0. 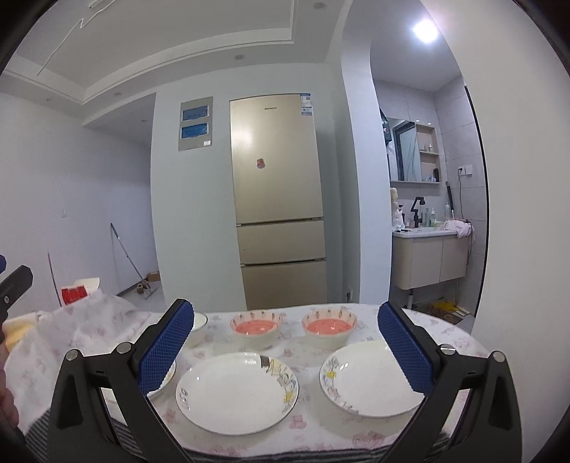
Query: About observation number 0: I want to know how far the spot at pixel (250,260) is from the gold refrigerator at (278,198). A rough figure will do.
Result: about 0.4 m
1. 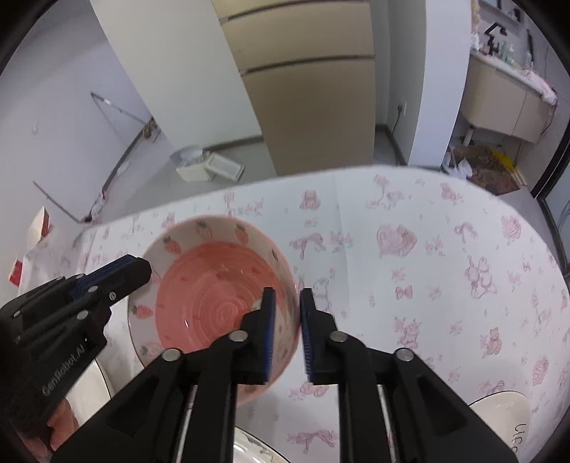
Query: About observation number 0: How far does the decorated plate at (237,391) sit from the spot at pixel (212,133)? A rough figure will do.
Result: about 1.9 m
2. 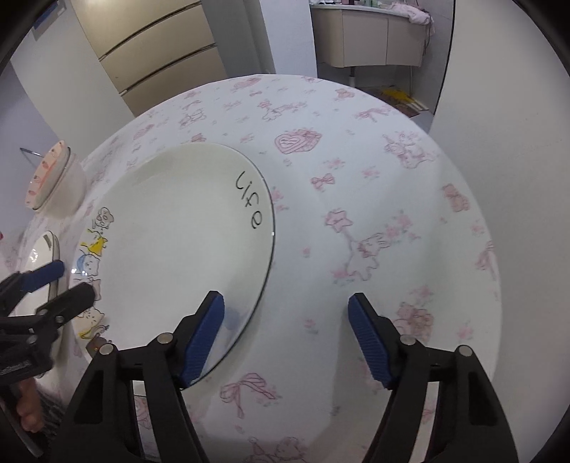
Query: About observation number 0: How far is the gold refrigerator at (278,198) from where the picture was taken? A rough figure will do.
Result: about 1.3 m
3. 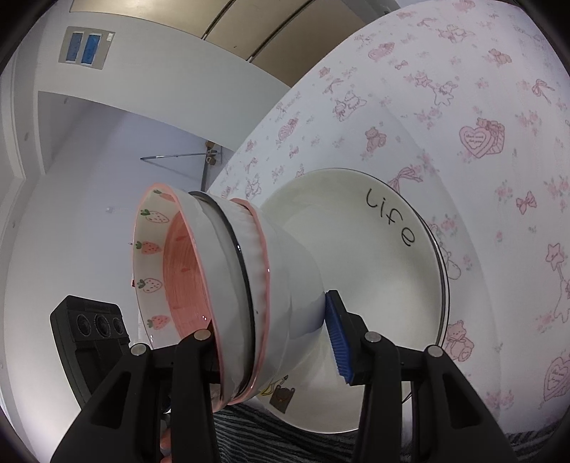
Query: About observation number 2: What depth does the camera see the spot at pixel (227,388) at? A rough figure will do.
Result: about 0.1 m
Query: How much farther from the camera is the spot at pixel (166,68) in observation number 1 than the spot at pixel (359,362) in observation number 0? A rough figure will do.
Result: 0.6 m
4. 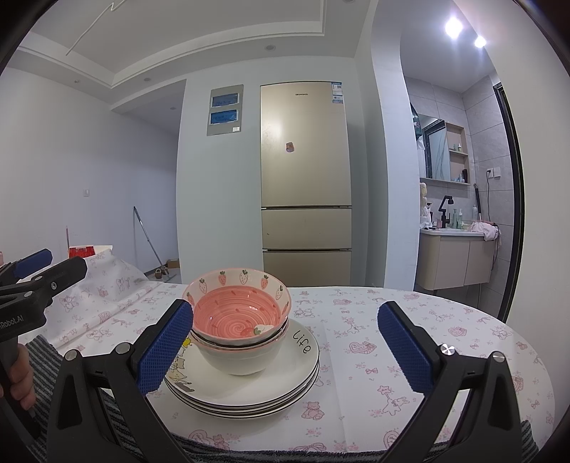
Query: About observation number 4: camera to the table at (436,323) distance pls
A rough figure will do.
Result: about 0.3 m
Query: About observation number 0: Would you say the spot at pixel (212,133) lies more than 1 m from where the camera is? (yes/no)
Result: yes
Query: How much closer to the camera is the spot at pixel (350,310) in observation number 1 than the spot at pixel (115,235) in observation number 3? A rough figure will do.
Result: 1.8 m
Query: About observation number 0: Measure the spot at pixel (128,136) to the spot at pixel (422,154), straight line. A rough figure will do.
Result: about 4.0 m
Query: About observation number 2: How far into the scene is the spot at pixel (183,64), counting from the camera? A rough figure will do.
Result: about 0.7 m
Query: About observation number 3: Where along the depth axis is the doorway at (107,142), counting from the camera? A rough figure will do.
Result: about 2.1 m
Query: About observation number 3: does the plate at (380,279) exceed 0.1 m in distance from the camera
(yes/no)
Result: yes
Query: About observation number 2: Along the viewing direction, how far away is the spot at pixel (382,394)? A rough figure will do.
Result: about 0.1 m
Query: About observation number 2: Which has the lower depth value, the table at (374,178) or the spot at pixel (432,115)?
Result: the table at (374,178)
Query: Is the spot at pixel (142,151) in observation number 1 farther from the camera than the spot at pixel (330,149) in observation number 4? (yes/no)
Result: yes
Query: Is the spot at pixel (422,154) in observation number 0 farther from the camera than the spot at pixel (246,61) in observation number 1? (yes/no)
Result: yes
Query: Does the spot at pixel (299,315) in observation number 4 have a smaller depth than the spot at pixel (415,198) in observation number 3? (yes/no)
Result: no
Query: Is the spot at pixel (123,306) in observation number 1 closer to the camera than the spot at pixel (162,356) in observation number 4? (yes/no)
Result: no
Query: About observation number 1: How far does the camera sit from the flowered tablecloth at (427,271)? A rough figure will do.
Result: about 0.2 m
